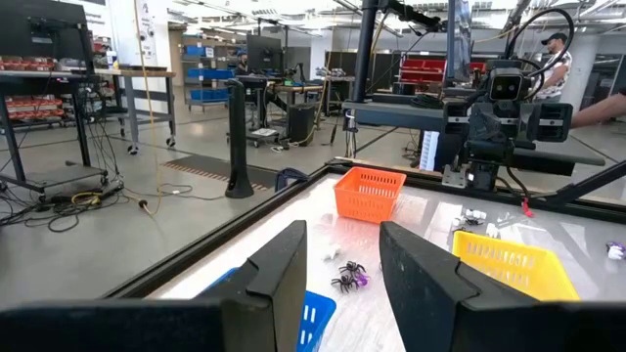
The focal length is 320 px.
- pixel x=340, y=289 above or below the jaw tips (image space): Below
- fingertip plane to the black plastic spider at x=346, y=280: 9 inches
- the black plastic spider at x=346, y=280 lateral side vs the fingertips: Right
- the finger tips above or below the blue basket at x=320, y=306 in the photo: Above
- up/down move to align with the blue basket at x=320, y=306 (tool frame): Down: 6 inches
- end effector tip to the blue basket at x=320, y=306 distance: 8 inches
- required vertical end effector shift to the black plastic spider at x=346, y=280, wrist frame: Down: 8 inches
